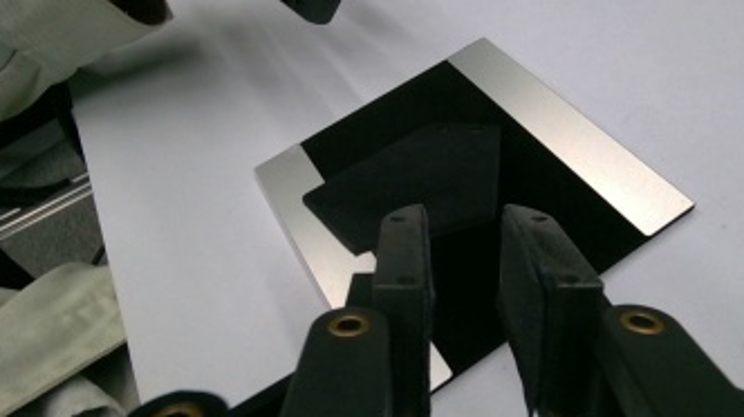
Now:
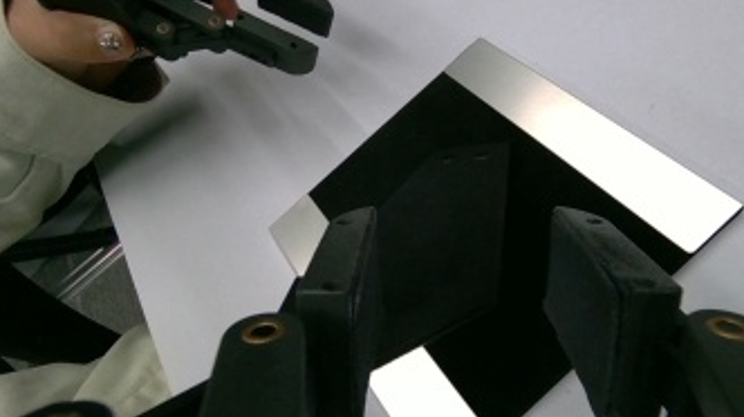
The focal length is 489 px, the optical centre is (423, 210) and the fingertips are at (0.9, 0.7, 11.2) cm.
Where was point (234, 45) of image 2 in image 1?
out of view
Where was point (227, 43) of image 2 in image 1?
out of view
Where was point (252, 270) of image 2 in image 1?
[229, 205]
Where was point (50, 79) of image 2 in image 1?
out of view
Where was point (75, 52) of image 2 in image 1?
out of view
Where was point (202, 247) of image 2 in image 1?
[179, 179]
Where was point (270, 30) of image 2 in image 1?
out of view
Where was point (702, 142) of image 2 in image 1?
[666, 150]
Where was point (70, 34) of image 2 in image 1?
out of view
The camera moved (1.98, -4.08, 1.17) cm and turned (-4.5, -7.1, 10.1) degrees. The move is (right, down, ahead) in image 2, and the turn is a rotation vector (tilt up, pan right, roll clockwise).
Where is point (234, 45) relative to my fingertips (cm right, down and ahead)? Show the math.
Match in image 1: out of view, so can't triangulate
Depth ≈ 24.6 cm
Right of the camera = (x - centre x) × depth / focal length = (234 - 423) × 24.6 / 489 = -9.5 cm
Down from the camera = (y - centre y) × depth / focal length = (45 - 210) × 24.6 / 489 = -8.3 cm
From the fingertips = (right, down, depth) - fingertips = (-9.5, -8.3, 24.6) - (0.9, 0.7, 11.2) = (-10.4, -9.0, 13.4) cm
Is that point where the fingertips would close? no
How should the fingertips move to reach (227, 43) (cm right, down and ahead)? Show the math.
Match in image 1: out of view, so can't triangulate
Depth ≈ 24.6 cm
Right of the camera = (x - centre x) × depth / focal length = (227 - 423) × 24.6 / 489 = -9.9 cm
Down from the camera = (y - centre y) × depth / focal length = (43 - 210) × 24.6 / 489 = -8.4 cm
From the fingertips = (right, down, depth) - fingertips = (-9.9, -8.4, 24.6) - (0.9, 0.7, 11.2) = (-10.8, -9.1, 13.4) cm
Is that point where the fingertips would close? no
